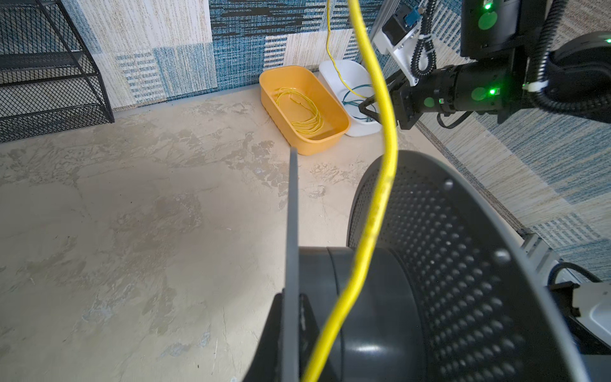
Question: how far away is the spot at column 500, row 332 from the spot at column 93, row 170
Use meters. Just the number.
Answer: 0.560

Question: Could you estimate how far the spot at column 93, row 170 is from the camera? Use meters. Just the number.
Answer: 0.402

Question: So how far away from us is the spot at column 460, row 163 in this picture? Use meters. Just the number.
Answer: 0.677

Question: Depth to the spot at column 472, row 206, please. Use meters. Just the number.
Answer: 0.089

